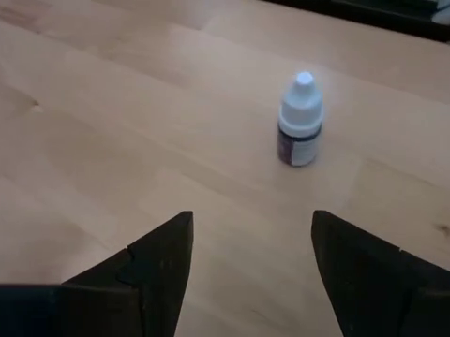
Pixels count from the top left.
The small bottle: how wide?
Roughly 0.7 inches.

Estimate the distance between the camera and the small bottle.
Around 4.5 inches.

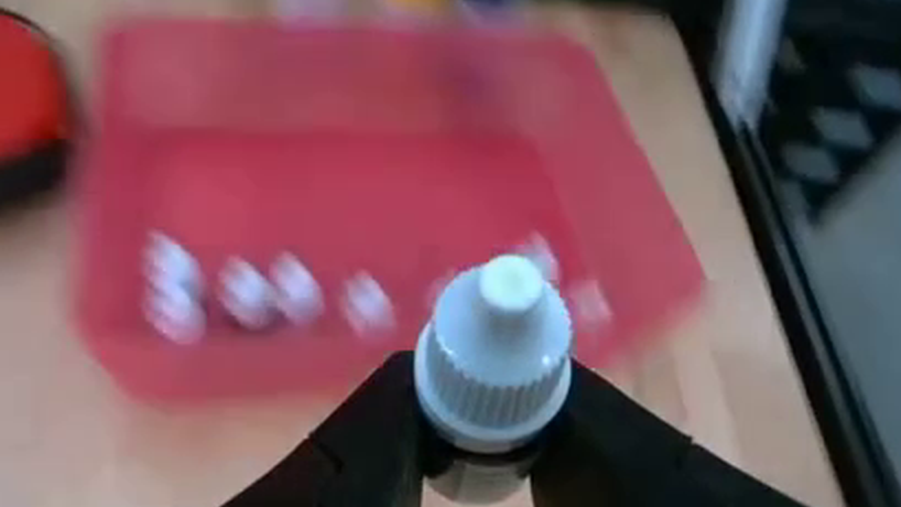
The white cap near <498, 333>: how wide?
Roughly 0.8 inches.

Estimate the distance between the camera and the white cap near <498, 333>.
Around 2.9 inches.

